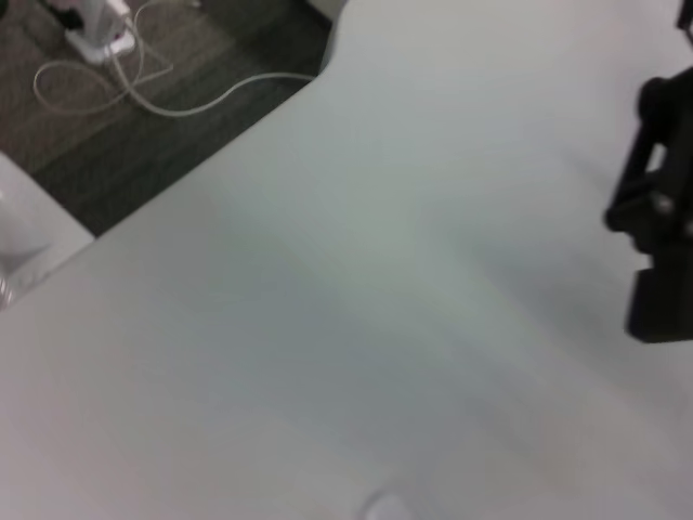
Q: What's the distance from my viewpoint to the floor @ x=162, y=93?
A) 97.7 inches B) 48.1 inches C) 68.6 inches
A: B
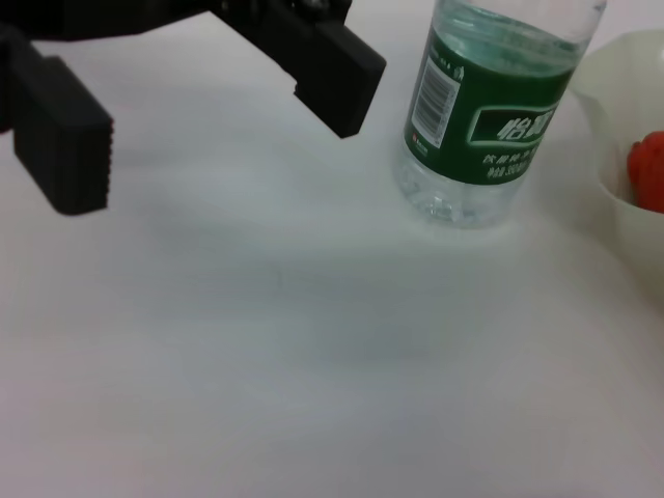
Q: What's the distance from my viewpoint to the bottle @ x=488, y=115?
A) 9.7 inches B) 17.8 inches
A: A
